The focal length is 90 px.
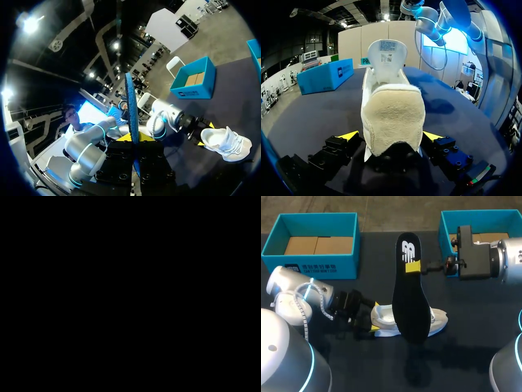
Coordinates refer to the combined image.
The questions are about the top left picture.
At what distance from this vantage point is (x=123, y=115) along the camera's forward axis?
276.9cm

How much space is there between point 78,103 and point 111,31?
18.646 ft

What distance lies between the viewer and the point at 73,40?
9.625 ft

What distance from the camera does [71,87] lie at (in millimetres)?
4577

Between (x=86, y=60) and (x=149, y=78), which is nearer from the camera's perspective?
(x=86, y=60)

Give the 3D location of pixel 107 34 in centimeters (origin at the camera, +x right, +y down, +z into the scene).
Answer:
(-199.0, -462.4, 448.4)

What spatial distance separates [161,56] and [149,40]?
5.809 feet

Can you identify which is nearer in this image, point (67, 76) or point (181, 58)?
point (181, 58)

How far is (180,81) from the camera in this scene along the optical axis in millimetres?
766

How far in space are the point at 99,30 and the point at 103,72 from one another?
3545 mm

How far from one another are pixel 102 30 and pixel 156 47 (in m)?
4.362

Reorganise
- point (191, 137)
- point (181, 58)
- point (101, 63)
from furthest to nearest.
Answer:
1. point (101, 63)
2. point (181, 58)
3. point (191, 137)

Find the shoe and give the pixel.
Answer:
(226,143)

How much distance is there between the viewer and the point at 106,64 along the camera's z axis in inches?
245.78

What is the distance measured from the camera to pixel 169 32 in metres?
3.974

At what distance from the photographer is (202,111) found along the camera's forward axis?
43.6cm

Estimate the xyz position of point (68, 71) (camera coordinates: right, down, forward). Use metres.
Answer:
(-4.128, -1.722, 3.805)

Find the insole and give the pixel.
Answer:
(130, 106)

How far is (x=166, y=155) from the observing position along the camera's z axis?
1.582 ft
